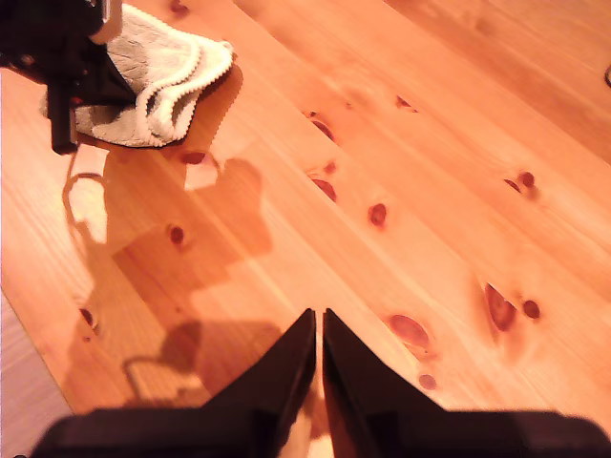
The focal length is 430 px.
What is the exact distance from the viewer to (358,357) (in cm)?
9.8

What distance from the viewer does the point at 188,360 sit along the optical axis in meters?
0.351

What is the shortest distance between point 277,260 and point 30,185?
253 mm

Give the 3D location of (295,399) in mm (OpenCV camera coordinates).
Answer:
(-3, 35, 89)

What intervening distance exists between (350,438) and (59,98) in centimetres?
37.7

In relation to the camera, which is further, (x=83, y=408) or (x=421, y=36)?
(x=421, y=36)

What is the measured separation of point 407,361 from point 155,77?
0.373 metres

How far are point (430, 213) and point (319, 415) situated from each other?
0.205 m

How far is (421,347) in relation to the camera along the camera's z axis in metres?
0.356

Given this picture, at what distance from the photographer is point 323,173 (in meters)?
0.429

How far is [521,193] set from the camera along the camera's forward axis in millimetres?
420

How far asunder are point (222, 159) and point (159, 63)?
0.134 metres

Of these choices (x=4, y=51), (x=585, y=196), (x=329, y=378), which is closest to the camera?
(x=329, y=378)

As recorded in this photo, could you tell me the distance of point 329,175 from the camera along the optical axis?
1.405 feet

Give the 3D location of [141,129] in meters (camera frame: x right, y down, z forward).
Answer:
(-0.163, -0.096, 0.421)

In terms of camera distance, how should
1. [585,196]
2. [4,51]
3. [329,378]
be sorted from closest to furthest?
[329,378]
[4,51]
[585,196]

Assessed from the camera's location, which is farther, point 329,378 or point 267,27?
point 267,27

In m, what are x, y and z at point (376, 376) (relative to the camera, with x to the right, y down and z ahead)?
(0.013, 0.031, 0.090)

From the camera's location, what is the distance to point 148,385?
1.125ft

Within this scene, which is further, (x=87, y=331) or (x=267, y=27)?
(x=267, y=27)

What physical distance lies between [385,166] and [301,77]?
0.474 ft

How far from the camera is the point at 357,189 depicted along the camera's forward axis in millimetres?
421

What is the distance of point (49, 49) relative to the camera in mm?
330
